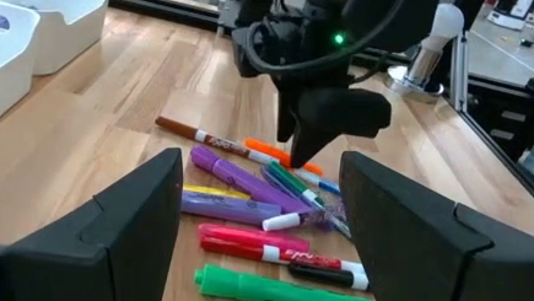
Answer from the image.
Operator: Which horizontal direction, as seen in the wrist camera image, should the purple marker seen at x=221, y=167 be moved so it's aligned with the gripper?
Robot: right
Operator: Is the red marker seen at x=268, y=253 out of reach for the gripper fingertips if they can only go 10 cm in a straight line?
Robot: yes
Operator: To put the purple marker seen at x=221, y=167 at the red marker seen at x=268, y=253, which way in the frame must it move? Answer with up or down.
Robot: down
